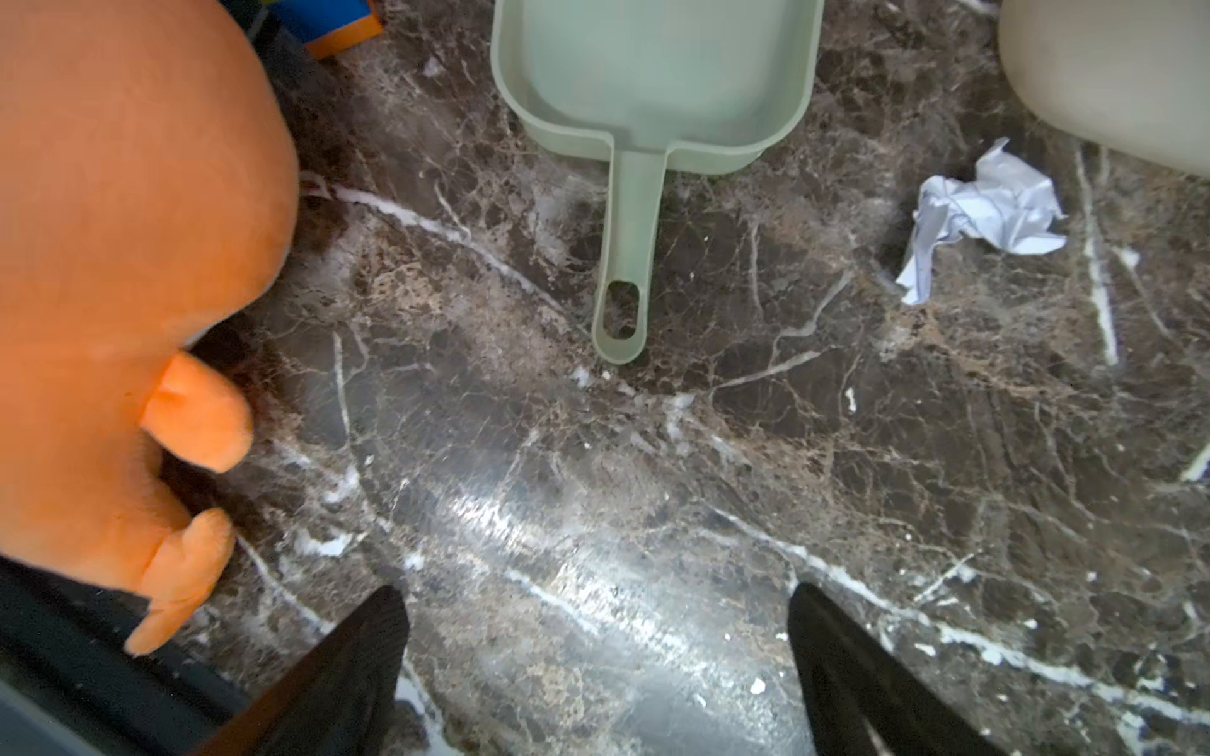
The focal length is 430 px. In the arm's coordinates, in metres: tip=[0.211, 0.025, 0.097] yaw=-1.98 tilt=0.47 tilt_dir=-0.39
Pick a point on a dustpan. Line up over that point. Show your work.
Dustpan: pixel (654, 79)
Spot straight below the gripper: (590, 492)
Offset right in the picture ≈ 0.028 m
Offset up in the picture ≈ 0.165 m
Picture right, in the arm's axes = (cos(yaw), sin(yaw)) = (cos(-1.98), sin(-1.98)) = (-0.398, -0.917)
Picture up, in the arm's axes = (-sin(yaw), cos(yaw)) = (0.917, -0.398)
Move = offset right × picture right + offset up × picture up = 0.028 × (-0.398, -0.917) + 0.165 × (0.917, -0.398) = (0.140, -0.091) m
New position = tip + move = (0.211, 0.025) + (0.140, -0.091) = (0.351, -0.066) m
Distance to move = √(0.140² + (-0.091)²) = 0.167 m
Lined up before moving (within 0.02 m)? 0.167 ≥ 0.02, so no
